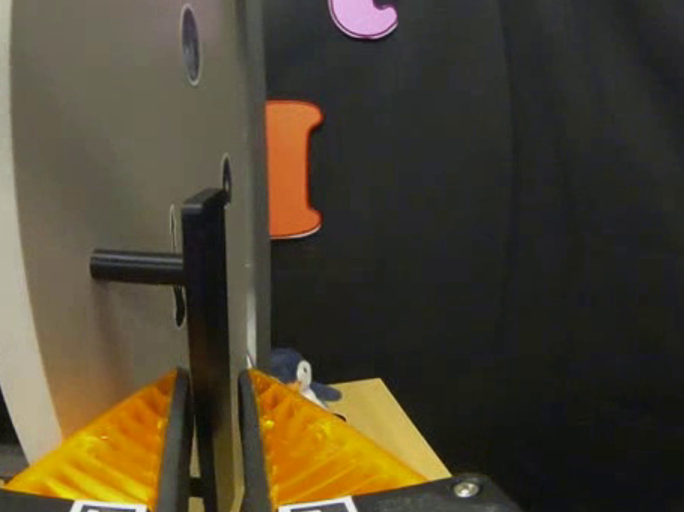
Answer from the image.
- Checking: how far is the point at [523, 436] from my camera right now? I need it in inches. Just the number.
= 43
- Compute the depth of the point at [526, 32] in camera coordinates. I need it in inches. Just the number.
= 36
- What depth would a depth sensor at the camera report for the point at [538, 335]? I need it in inches. Just the number.
= 42
- From where this photo was taken, how far away is the point at [495, 101]? I need it in inches. Just the number.
= 37
- Is the point at [375, 404] less than 20 inches out from the lens?
= Nope.
- how far is it the point at [375, 404] to the point at [600, 207]
I need it in inches. Just the number.
= 24
- Can you tell how far the point at [375, 38] is from the camera? I need it in inches. Just the number.
= 34
- What's the z-distance of the point at [600, 207] from the camera? I need it in inches. Just the number.
= 36
